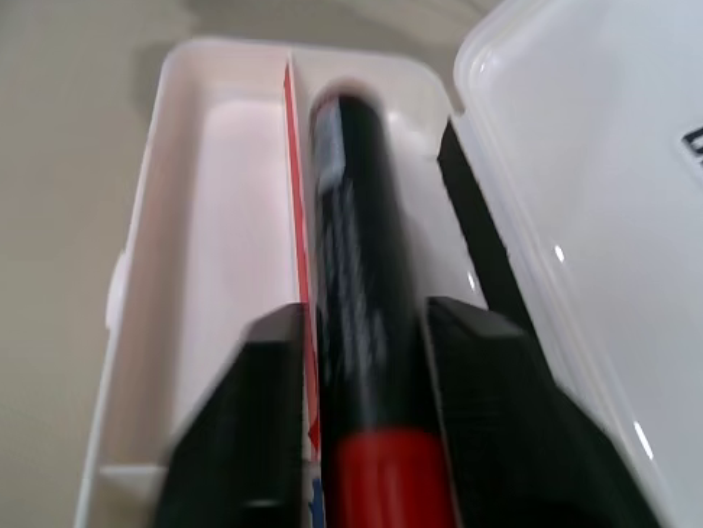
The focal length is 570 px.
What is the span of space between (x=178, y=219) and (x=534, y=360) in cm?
11.1

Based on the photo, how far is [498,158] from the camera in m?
0.172

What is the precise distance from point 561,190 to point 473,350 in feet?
0.294

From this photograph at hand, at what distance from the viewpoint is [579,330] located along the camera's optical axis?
13.6cm

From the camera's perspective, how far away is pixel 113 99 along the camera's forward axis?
0.212m

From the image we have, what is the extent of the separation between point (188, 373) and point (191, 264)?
0.106 ft

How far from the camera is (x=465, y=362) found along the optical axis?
7.8cm

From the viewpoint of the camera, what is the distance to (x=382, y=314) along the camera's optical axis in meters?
0.095

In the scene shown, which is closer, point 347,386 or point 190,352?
point 347,386

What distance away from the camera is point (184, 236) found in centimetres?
15.4

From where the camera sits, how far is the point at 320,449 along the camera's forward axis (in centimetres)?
8.8

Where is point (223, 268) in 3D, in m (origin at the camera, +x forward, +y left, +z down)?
(0.151, 0.034, 0.001)

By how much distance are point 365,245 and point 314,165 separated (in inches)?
1.35

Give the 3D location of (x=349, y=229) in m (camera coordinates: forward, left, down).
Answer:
(0.110, 0.001, -0.007)

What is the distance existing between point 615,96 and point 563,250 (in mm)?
42

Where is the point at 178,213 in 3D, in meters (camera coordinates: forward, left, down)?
(0.158, 0.048, -0.014)

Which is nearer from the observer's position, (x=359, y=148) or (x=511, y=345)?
(x=511, y=345)

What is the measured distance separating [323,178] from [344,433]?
6.0 cm

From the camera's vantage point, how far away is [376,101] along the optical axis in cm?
14.3

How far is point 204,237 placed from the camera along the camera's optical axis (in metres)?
0.156
